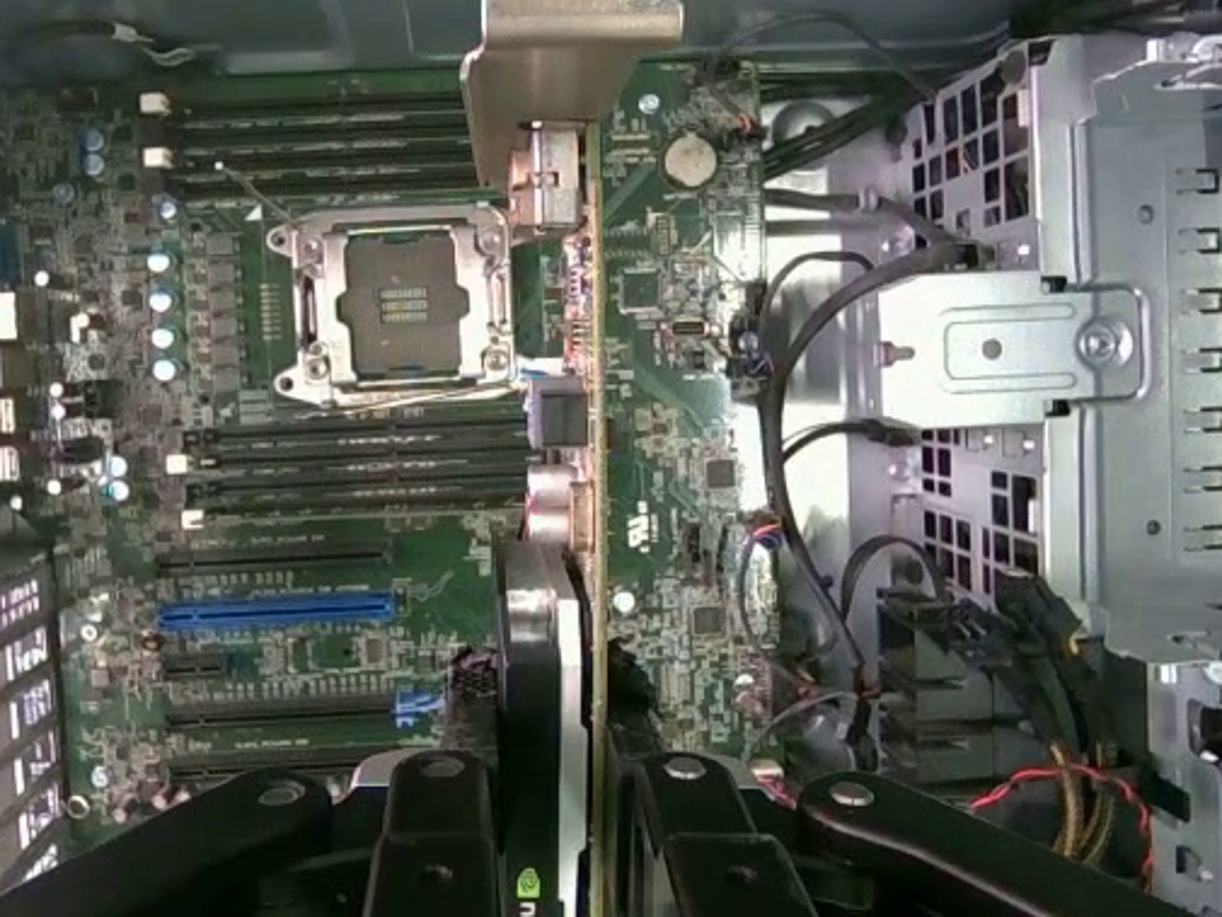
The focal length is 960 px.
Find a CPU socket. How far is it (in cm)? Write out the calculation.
Position in the image: (400, 284)
Opposite edges: (296, 311), (508, 297)
Apparent size = √((508 − 296)² + (311 − 297)²) = 212 px
Physical size ≈ 8.2 cm
Distance = focal length × physical size / apparent size = 960 × 8.2 / 212 = 37.1 cm
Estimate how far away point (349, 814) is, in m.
0.10
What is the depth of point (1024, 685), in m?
0.30
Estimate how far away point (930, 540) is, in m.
0.38
